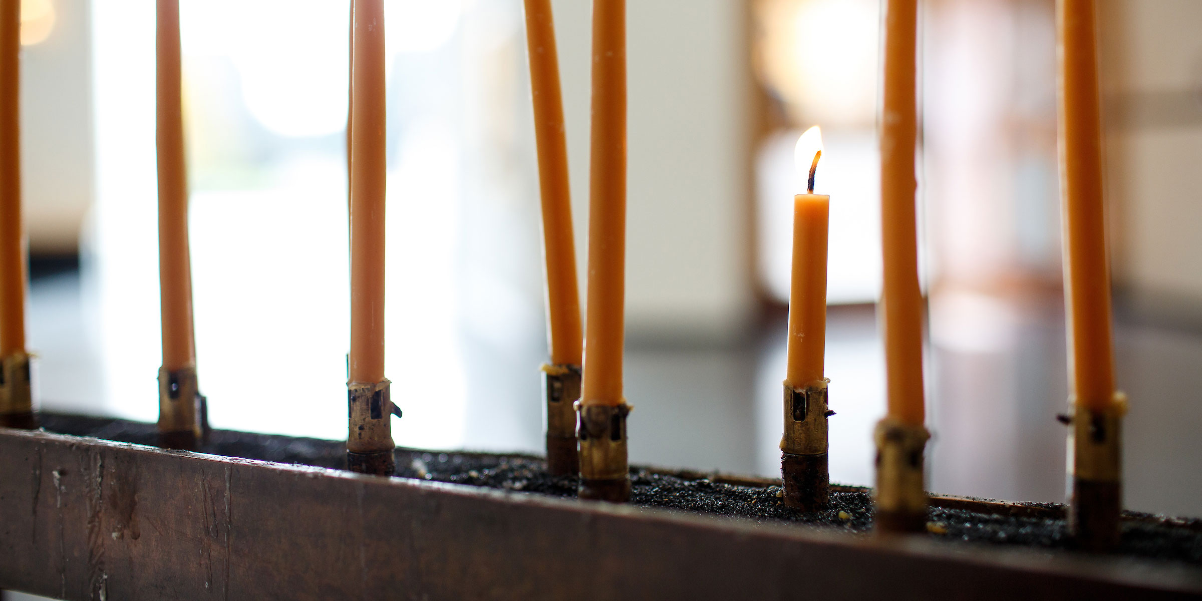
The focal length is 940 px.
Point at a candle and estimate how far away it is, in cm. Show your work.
Location: (809, 271)
Edge pixels: (804, 386), (814, 126)
Span in the image = sqrt((814 - 804)^2 + (386 - 126)^2) = 260 px
Actual span: about 7.2 cm
Depth = focal length * actual span / span in the image = 940 * 7.2 / 260 = 26.0 cm
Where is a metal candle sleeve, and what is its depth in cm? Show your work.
Location: (806, 446)
Edge pixels: (806, 510), (807, 385)
Span in the image = sqrt((807 - 806)^2 + (510 - 385)^2) = 125 px
Actual span: about 3.5 cm
Depth = focal length * actual span / span in the image = 940 * 3.5 / 125 = 26.3 cm
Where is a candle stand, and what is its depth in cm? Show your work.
Location: (1097, 475)
Edge pixels: (1094, 551), (1116, 393)
Span in the image = sqrt((1116 - 1094)^2 + (551 - 393)^2) = 160 px
Actual span: about 3.6 cm
Depth = focal length * actual span / span in the image = 940 * 3.6 / 160 = 21.1 cm
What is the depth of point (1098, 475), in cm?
21.4
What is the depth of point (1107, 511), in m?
0.217
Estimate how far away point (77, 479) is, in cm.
27.1
